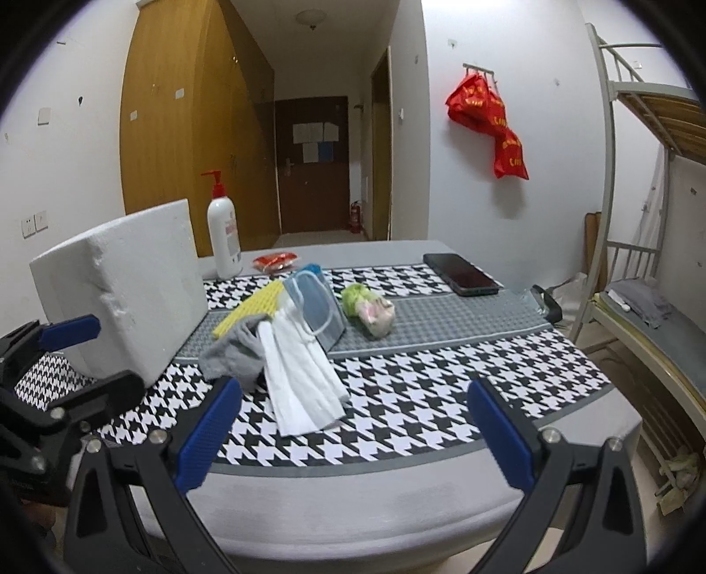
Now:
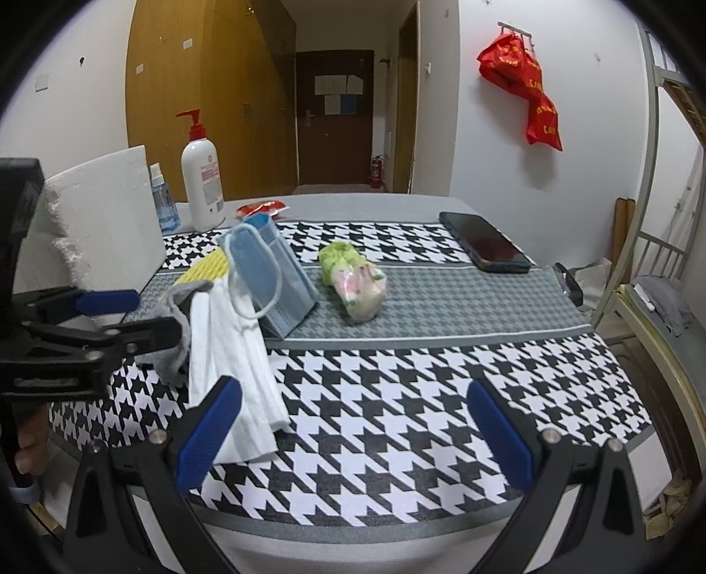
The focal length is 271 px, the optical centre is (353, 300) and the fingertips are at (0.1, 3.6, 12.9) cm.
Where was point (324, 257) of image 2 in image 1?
[347, 295]
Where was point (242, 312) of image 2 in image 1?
[304, 332]
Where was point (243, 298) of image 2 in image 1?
[301, 323]
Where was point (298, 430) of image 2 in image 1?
[354, 405]
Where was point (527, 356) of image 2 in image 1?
[500, 349]
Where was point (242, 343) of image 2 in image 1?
[308, 352]
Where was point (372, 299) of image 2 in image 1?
[386, 321]
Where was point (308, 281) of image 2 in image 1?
[341, 312]
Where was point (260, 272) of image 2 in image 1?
[315, 303]
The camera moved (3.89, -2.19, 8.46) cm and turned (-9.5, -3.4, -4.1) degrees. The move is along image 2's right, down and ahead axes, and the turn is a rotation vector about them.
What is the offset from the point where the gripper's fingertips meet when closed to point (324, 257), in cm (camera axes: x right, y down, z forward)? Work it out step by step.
Match in image 1: (347, 295)
Lens distortion: small
Corrected for the turn = (347, 295) rotated by (9.5, 3.4, 4.1) degrees = (365, 250)
Parallax in x = 365 - 324 = 41 px
Pixels from centre = 365 - 353 = 12 px
Depth = (focal length * move right - pixels from centre * move ahead) / parallax = (271 * 3.89 - 12 * 8.46) / 41 = (1054.19 - 101.52) / 41 = 952.67 / 41 = 23.2 cm
Right of the camera = (x - centre x) * depth / focal length = (324 - 353) * 23.2 / 271 = -2.5 cm
Down from the camera = (y - centre y) * depth / focal length = (257 - 300) * 23.2 / 271 = -3.7 cm
Offset = (right, down, depth) - fingertips = (-2.5, -3.7, 23.2) - (0.1, 3.6, 12.9) = (-2.6, -7.3, 10.3) cm
Between the fingers? no
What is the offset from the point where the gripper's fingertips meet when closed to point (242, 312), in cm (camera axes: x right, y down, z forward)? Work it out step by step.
Match in image 1: (304, 332)
Lens distortion: small
Corrected for the turn = (304, 332) rotated by (9.5, 3.4, 4.1) degrees = (320, 284)
Parallax in x = 320 - 242 = 78 px
Pixels from centre = 320 - 353 = -33 px
Depth = (focal length * move right - pixels from centre * move ahead) / parallax = (271 * 3.89 - (-33) * 8.46) / 78 = (1054.19 - (-279.18)) / 78 = 1333.37 / 78 = 17.1 cm
Right of the camera ~ -7.4 cm
Down from the camera ~ 0.8 cm
Offset = (right, down, depth) - fingertips = (-7.4, 0.8, 17.1) - (0.1, 3.6, 12.9) = (-7.5, -2.8, 4.2) cm
Between the fingers? no
